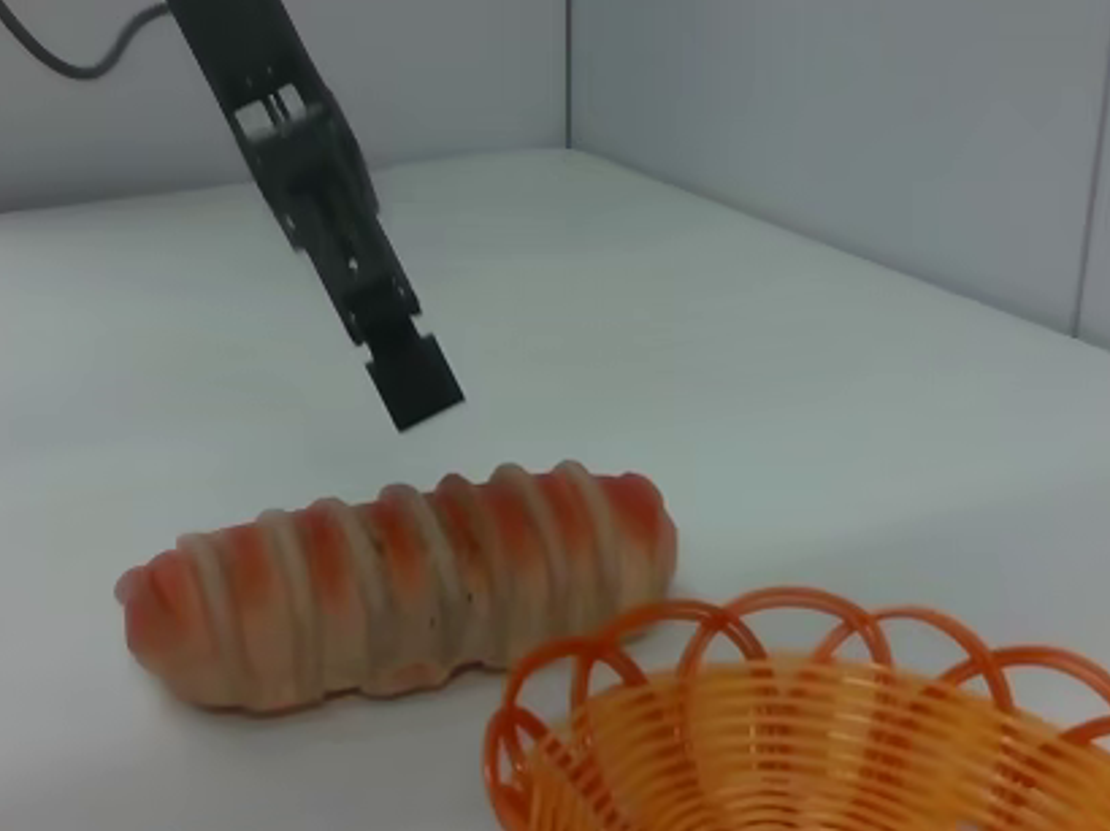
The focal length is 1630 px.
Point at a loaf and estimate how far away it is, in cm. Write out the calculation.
Pixel: (396, 577)
Edge pixels: (127, 646), (676, 533)
Apparent size = √((676 − 127)² + (646 − 533)²) = 561 px
Actual size ≈ 14.5 cm
Depth = focal length × actual size ÷ apparent size = 1630 × 14.5 ÷ 561 = 42.1 cm
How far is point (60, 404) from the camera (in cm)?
62.1
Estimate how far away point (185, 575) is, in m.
0.399
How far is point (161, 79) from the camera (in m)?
0.916
